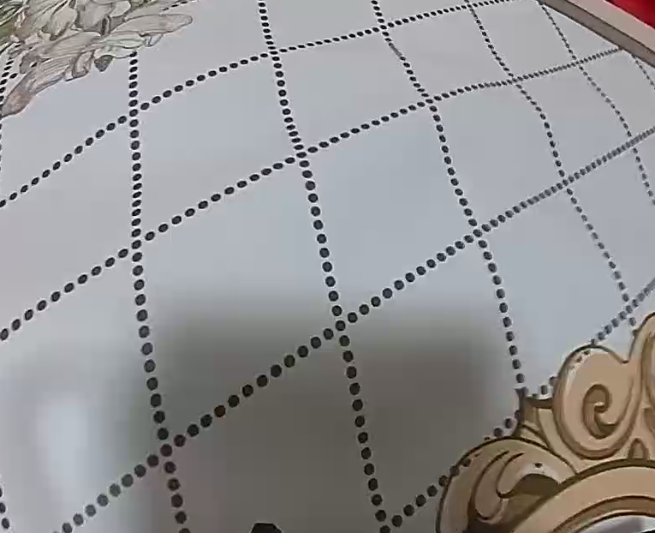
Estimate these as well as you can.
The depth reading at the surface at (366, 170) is 179 mm.
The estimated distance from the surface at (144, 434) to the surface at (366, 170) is 111 mm.
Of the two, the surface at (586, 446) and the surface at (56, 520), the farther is the surface at (586, 446).
